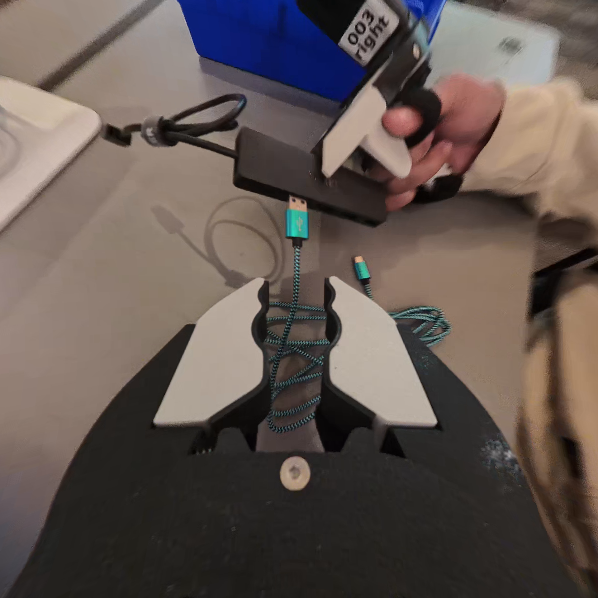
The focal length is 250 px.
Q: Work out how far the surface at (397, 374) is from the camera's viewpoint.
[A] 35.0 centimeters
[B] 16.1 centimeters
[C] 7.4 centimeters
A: [C]
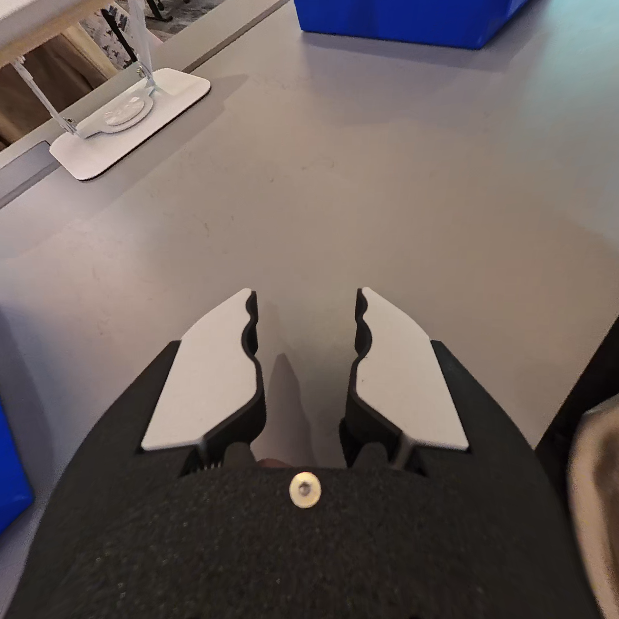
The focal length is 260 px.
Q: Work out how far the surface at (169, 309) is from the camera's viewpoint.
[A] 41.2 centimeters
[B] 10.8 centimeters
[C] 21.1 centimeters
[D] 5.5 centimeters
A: [C]
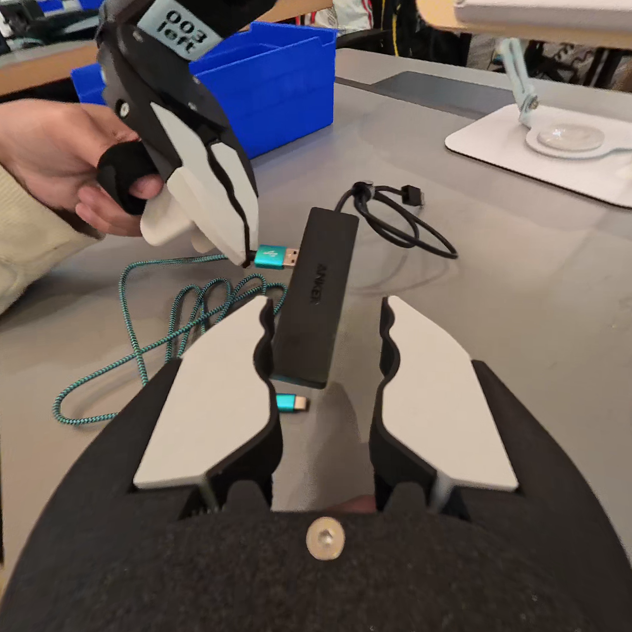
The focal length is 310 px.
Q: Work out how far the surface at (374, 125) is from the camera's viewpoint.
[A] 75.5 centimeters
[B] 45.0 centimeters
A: [B]
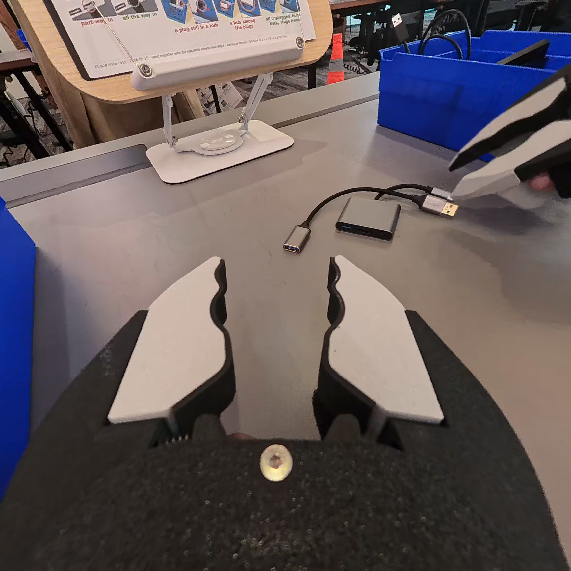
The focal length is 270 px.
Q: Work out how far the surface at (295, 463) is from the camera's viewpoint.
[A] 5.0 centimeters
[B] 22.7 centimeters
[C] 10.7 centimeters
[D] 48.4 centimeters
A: [A]
